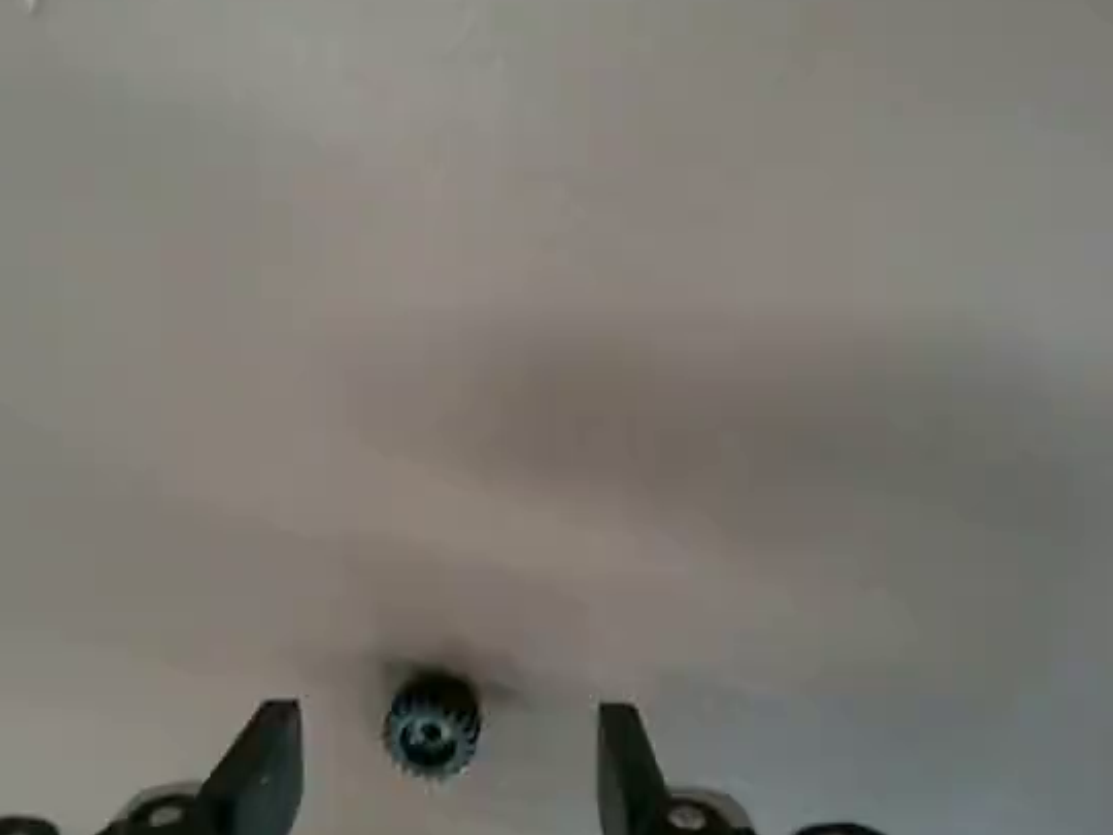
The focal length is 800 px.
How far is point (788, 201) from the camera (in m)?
0.151
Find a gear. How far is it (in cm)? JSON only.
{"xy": [433, 722], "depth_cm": 18.2}
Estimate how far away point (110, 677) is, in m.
0.202
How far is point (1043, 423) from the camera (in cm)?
15.6
